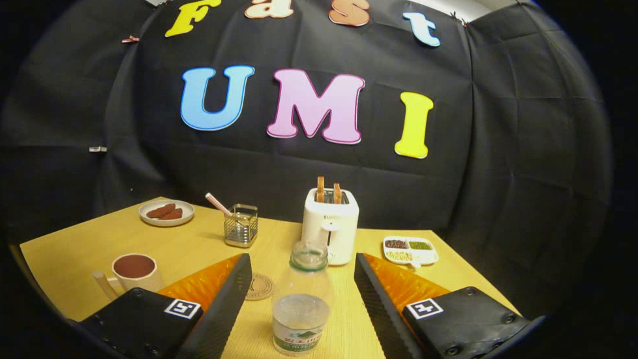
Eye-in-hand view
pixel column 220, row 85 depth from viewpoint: 71.5 centimetres
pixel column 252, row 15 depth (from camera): 66.5 centimetres
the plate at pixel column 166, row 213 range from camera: 56.5 centimetres
